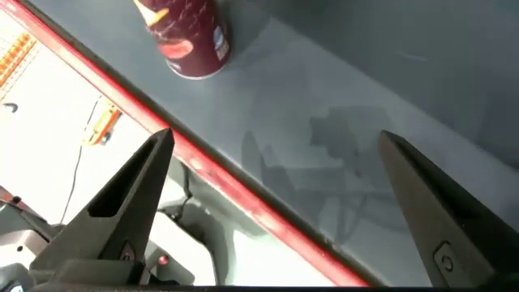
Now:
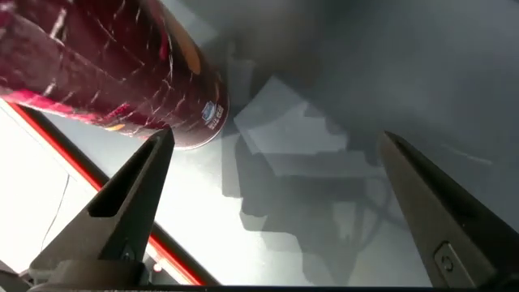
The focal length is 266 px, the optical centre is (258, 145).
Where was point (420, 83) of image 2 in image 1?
[369, 11]
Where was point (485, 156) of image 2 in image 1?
[420, 58]
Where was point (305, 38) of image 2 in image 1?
out of view
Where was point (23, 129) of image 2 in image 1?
[66, 58]
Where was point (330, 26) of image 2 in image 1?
out of view
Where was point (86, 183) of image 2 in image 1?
[116, 93]
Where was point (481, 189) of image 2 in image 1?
[419, 81]
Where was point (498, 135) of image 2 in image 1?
[429, 43]
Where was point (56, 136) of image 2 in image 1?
[92, 61]
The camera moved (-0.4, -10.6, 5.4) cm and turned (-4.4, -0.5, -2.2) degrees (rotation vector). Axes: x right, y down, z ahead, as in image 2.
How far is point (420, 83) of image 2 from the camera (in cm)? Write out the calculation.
Match in image 1: (369, 11)
Lens distortion: small
Without the rotation = (369, 11) rotated by (4.4, 0.5, 2.2) degrees = (382, -12)
Parallax in y = -12 - 83 = -95 px
Pixels from centre = -12 - 145 = -157 px
Depth = (focal length × move down - pixels from centre × move ahead) / parallax = (266 × (-10.6) - (-157) × 5.4) / (-95) = (-2819.6 - (-847.8)) / (-95) = -1971.8 / (-95) = 20.8 cm
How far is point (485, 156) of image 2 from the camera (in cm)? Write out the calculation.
Match in image 1: (420, 58)
Lens distortion: small
Without the rotation = (420, 58) rotated by (4.4, 0.5, 2.2) degrees = (432, 41)
Parallax in y = 41 - 156 = -115 px
Pixels from centre = 41 - 145 = -104 px
Depth = (focal length × move down - pixels from centre × move ahead) / parallax = (266 × (-10.6) - (-104) × 5.4) / (-115) = (-2819.6 - (-561.6)) / (-115) = -2258 / (-115) = 19.6 cm
